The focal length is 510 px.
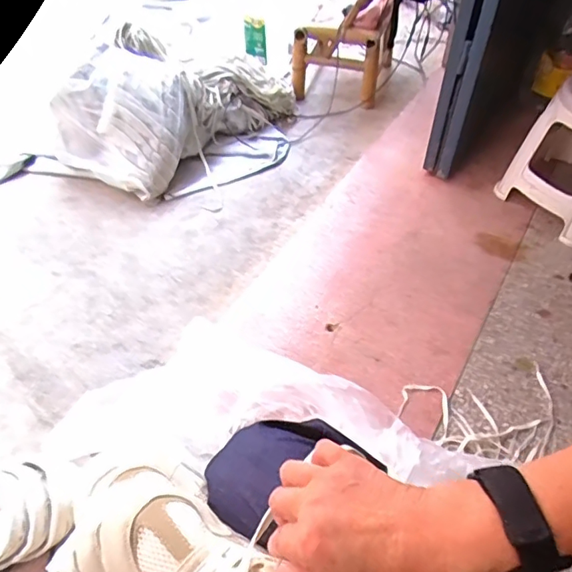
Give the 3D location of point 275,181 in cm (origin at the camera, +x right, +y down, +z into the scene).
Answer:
(-3.0, -30.8, 151.1)

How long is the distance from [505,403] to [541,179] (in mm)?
656

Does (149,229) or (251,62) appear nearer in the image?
(149,229)

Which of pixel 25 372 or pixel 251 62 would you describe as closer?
pixel 25 372

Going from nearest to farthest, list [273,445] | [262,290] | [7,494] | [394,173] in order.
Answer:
[273,445] → [7,494] → [262,290] → [394,173]

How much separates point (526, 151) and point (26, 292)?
1307 millimetres

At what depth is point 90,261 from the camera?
1298 millimetres

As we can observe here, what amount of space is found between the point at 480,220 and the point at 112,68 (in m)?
1.076

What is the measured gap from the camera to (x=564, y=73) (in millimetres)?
1710

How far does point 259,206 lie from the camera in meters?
1.442

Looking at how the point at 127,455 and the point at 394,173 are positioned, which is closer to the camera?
the point at 127,455

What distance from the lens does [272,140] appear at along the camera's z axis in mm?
1659

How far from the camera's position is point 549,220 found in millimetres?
1364

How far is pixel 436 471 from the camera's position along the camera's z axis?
32.57 inches

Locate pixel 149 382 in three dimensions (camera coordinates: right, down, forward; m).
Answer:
(-0.262, 0.186, 0.985)

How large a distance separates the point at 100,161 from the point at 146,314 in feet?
1.742

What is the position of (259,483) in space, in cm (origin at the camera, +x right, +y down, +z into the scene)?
(-2.1, 15.3, 39.7)

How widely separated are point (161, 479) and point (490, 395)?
2.490 feet

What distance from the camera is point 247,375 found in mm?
976

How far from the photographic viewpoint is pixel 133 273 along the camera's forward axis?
1.258 meters

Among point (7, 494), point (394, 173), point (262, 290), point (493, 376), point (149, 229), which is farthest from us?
point (394, 173)

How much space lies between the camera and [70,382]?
104.2 centimetres

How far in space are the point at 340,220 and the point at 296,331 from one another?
404mm
